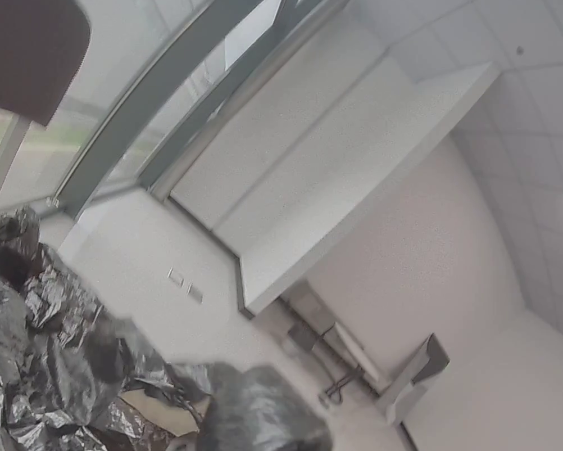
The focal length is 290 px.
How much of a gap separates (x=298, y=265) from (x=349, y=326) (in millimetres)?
1632

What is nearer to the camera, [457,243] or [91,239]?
[91,239]

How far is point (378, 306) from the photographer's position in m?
3.361

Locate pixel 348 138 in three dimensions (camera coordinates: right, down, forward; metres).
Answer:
(0.702, -0.893, 3.078)

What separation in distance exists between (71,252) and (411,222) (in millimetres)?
3207

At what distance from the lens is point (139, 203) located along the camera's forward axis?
7.374 ft

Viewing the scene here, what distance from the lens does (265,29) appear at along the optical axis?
2.592 metres

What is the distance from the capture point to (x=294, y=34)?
2.729m

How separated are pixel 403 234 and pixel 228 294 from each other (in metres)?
2.067

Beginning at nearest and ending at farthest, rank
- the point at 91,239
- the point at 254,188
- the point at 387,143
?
the point at 91,239
the point at 387,143
the point at 254,188

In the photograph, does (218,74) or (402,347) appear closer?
(218,74)

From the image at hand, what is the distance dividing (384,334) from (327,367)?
0.958 meters

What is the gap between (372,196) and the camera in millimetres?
2119

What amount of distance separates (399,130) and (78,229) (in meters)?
2.484

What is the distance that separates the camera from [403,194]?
10.438ft

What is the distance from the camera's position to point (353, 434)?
2.076 m

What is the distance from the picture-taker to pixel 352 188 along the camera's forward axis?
237.3 cm

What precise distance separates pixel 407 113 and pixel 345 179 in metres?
0.859

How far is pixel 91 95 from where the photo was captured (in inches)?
37.12

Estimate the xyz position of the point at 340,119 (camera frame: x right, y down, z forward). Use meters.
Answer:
(0.618, -1.070, 3.029)

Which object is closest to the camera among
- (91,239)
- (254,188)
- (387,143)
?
(91,239)

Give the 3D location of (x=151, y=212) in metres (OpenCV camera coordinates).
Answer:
(-1.085, -0.141, 2.342)

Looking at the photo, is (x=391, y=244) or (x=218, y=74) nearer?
(x=218, y=74)
